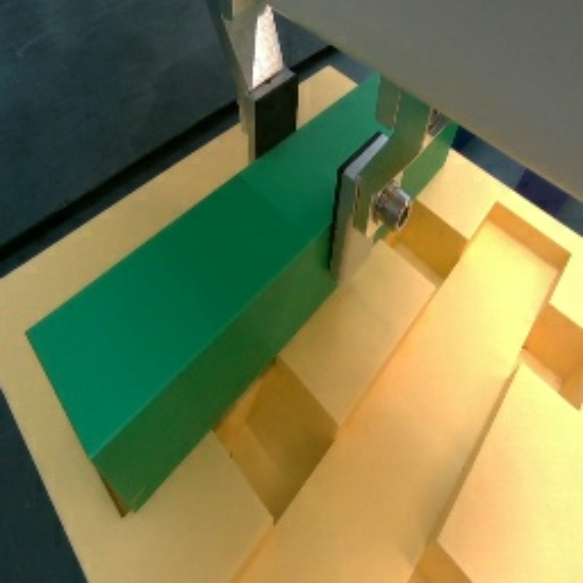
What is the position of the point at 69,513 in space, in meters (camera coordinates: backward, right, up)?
(-0.110, -0.067, -0.051)

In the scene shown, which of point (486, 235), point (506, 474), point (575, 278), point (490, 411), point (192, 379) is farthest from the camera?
point (486, 235)

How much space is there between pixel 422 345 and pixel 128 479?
0.398 feet

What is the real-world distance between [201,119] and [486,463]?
0.870 ft

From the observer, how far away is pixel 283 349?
5.59 inches

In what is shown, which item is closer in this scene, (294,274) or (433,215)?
(294,274)

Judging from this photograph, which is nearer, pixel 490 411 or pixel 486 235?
pixel 490 411

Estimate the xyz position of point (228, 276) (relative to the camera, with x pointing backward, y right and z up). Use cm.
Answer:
(-10.9, -1.7, 0.4)

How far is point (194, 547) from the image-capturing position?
0.352 feet

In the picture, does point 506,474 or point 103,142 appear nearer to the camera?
point 506,474

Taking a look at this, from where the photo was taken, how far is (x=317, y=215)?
0.123 m

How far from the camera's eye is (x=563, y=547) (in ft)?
0.370

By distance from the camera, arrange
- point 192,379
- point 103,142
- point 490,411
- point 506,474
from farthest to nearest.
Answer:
point 103,142, point 490,411, point 506,474, point 192,379

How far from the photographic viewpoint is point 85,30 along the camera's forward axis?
0.239 meters

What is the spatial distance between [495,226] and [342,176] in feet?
0.436

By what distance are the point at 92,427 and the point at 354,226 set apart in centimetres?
8.5

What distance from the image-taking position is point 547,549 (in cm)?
11.2

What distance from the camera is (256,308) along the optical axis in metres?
0.108

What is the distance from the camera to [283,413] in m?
0.156

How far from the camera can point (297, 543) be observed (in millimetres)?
117

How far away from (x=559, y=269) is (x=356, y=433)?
0.133m

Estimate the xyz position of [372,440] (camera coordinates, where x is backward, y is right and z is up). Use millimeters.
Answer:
(-135, 33, -42)

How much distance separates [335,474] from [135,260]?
88 mm
